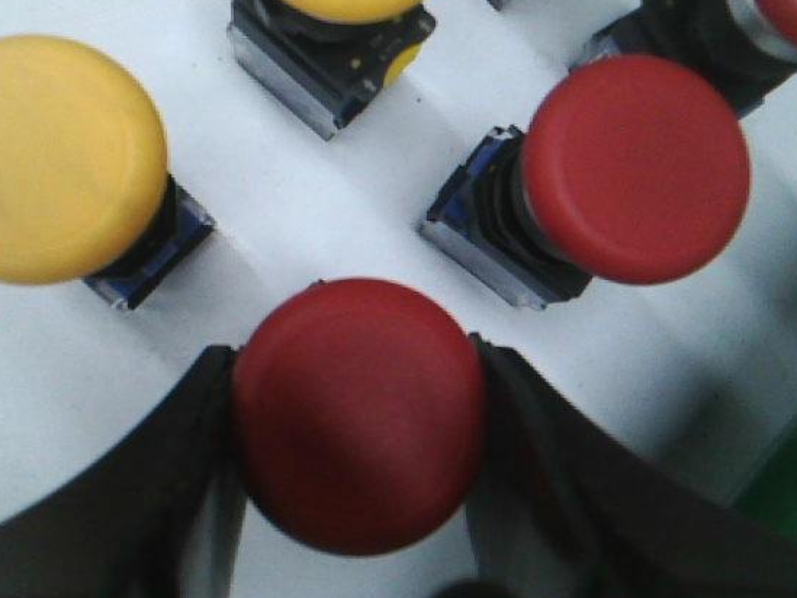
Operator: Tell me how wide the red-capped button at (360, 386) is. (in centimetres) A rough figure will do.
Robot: 4 centimetres.
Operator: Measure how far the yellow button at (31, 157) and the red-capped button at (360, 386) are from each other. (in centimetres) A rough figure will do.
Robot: 6 centimetres.
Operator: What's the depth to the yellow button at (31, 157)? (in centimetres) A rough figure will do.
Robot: 10 centimetres.
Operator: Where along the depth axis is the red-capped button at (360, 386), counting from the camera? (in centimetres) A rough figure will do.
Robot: 11 centimetres.
